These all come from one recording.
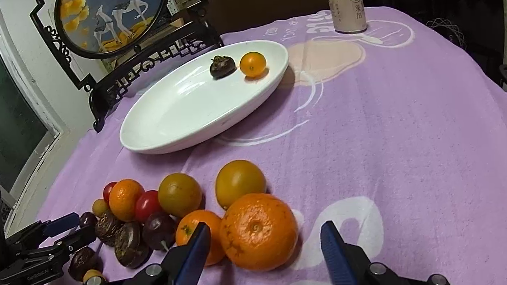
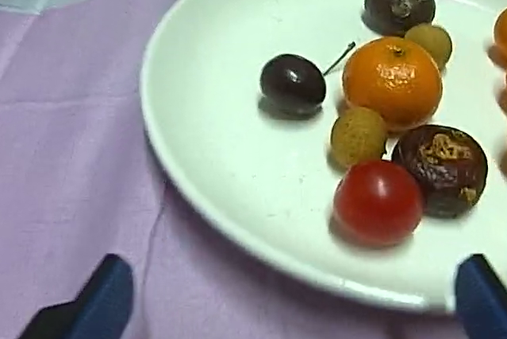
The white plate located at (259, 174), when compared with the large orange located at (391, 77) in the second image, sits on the left.
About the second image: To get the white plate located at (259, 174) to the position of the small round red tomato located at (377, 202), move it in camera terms 4.3 cm to the right, 0.6 cm down and 4.0 cm back.
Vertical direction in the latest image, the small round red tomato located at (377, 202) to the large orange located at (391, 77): up.
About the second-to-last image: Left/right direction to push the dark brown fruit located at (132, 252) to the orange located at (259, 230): right.
